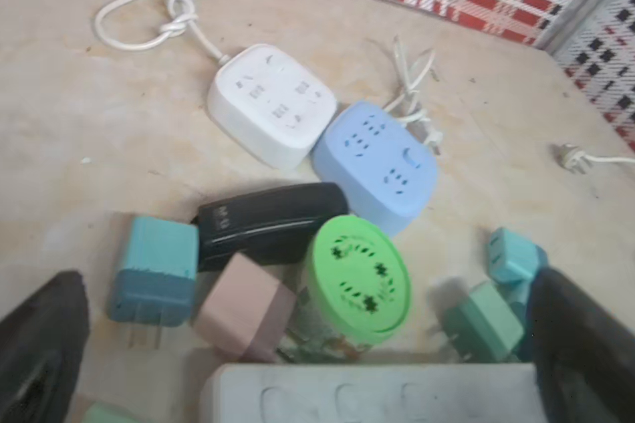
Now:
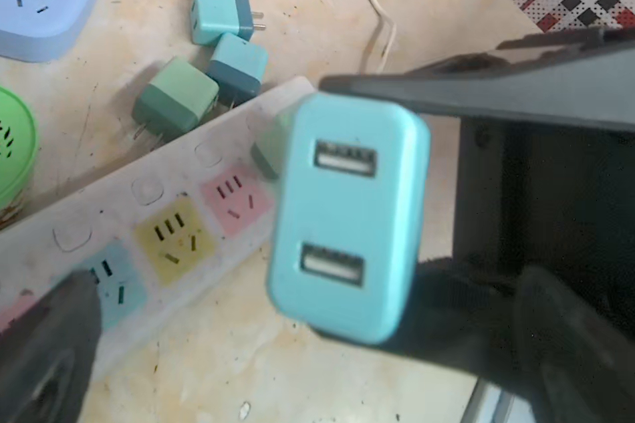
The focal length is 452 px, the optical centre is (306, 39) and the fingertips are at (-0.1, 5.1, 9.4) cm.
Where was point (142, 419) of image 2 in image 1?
out of view
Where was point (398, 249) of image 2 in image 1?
out of view
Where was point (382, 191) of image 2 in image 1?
out of view
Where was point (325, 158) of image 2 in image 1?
out of view
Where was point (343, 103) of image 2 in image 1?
out of view
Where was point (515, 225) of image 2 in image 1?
out of view
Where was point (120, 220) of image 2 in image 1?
[450, 417]
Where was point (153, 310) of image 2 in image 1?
out of view
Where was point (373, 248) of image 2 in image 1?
out of view
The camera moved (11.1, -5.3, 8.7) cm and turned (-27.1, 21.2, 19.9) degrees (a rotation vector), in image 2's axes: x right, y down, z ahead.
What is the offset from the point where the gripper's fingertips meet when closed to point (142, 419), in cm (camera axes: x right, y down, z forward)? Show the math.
Same point in image 1: out of view, so can't triangulate
Depth ≈ 22.3 cm
Right of the camera ≈ -8.2 cm
Down from the camera ≈ 17.6 cm
From the fingertips = (right, down, depth) - fingertips = (-8.2, 17.6, 22.3) - (-0.1, 5.1, 9.4) = (-8.1, 12.5, 12.9) cm
If I closed now, would that point be between the fingertips? no
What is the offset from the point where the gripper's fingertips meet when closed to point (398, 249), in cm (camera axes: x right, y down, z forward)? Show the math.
Same point in image 1: out of view, so can't triangulate
Depth ≈ 8.6 cm
Right of the camera ≈ 1.7 cm
Down from the camera ≈ 3.7 cm
From the fingertips = (right, down, depth) - fingertips = (1.7, 3.7, 8.6) - (-0.1, 5.1, 9.4) = (1.8, -1.4, -0.8) cm
If I closed now, would that point be between the fingertips? maybe
